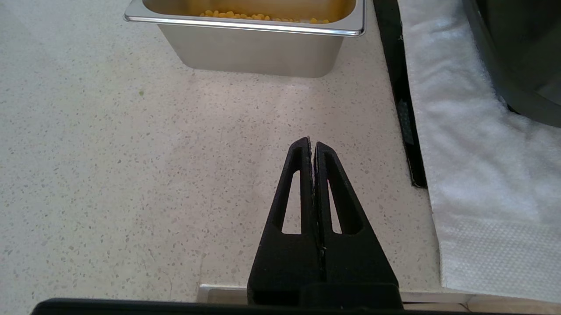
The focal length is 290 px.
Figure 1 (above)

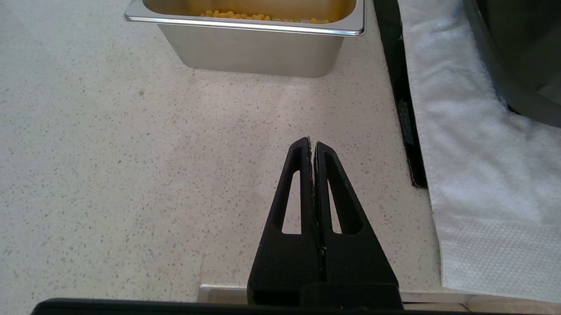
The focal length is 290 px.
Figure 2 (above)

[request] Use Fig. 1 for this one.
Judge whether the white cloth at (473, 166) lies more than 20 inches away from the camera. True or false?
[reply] false
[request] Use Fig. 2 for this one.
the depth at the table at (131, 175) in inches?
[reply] 11.9 inches
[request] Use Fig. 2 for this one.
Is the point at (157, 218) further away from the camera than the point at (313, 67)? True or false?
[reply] false
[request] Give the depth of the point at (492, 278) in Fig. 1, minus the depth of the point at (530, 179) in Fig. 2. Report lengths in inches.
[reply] -1.5 inches
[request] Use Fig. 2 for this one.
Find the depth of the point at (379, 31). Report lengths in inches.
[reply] 15.7 inches
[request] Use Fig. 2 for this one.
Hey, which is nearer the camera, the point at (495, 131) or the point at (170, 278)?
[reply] the point at (170, 278)
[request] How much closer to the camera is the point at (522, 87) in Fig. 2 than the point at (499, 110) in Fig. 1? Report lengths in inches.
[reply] 1.9 inches
